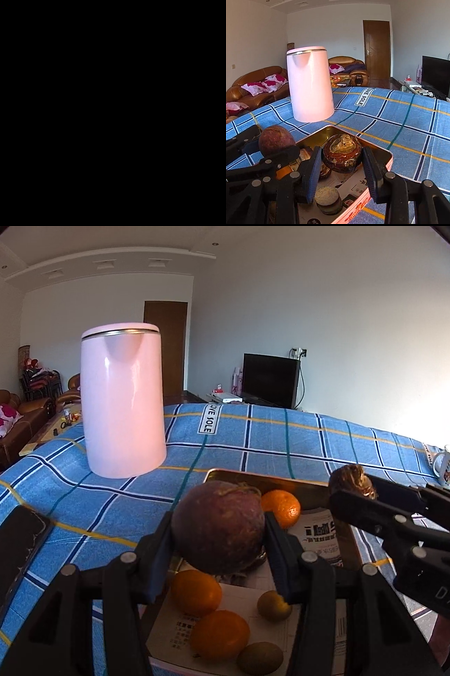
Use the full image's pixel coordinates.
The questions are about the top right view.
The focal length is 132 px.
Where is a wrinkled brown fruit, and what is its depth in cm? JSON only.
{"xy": [342, 154], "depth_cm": 10.7}
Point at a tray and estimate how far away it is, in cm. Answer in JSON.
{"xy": [382, 153], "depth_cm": 19.9}
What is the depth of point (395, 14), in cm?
273.8
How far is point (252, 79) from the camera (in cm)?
215.0
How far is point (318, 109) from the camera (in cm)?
37.5
